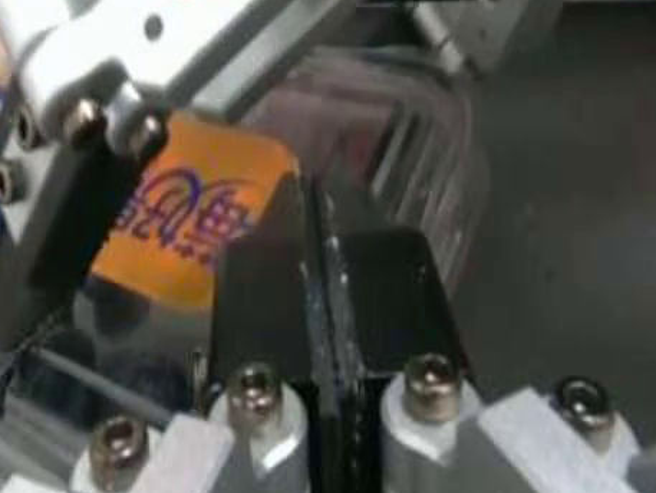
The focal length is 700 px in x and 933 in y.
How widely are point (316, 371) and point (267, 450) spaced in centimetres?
1.4

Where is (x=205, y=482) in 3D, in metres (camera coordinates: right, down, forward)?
(-0.014, 0.019, 0.078)

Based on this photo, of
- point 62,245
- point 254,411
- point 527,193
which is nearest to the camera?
point 254,411

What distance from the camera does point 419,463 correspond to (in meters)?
0.093

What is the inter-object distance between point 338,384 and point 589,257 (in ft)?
0.243

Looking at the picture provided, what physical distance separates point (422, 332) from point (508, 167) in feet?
0.257

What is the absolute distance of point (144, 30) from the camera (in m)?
0.101

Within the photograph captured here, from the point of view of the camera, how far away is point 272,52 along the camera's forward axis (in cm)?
10.6

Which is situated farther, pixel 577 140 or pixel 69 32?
pixel 577 140

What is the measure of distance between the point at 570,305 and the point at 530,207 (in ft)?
0.080

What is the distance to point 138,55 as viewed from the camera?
100 mm

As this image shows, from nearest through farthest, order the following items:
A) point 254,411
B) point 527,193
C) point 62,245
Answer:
1. point 254,411
2. point 62,245
3. point 527,193

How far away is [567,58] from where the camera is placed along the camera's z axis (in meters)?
0.196

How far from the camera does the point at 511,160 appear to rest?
179mm

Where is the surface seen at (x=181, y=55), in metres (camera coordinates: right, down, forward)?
(-0.021, -0.021, 0.099)

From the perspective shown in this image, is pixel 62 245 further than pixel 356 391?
Yes

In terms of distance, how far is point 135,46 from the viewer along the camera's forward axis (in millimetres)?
101

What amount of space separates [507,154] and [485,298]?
3.7cm

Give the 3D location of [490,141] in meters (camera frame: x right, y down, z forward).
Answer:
(0.042, -0.021, 0.186)

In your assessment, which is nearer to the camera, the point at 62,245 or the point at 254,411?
the point at 254,411

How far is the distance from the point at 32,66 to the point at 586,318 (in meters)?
0.110

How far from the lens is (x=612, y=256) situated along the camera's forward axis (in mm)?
153

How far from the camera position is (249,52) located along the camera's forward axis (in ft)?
0.351
